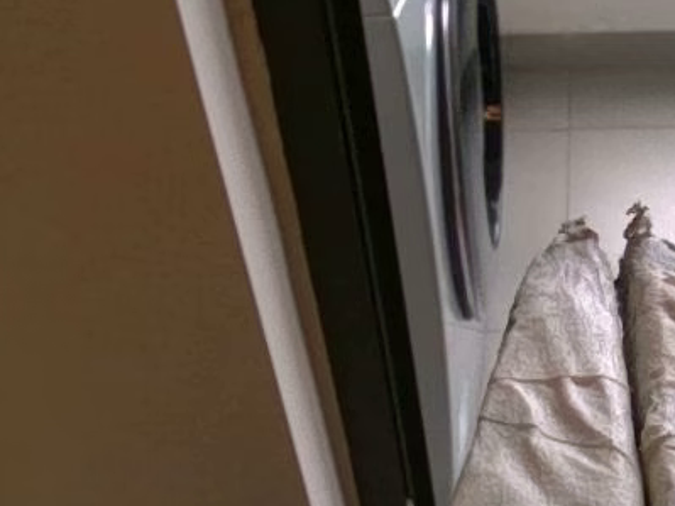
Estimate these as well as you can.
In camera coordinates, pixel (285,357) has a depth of 67.6 cm.
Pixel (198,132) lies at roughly 55.3 cm from the camera.
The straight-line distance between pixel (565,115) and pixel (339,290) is 167.8 cm.
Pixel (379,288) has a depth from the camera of 73.7 cm.
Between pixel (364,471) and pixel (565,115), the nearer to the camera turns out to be pixel (364,471).
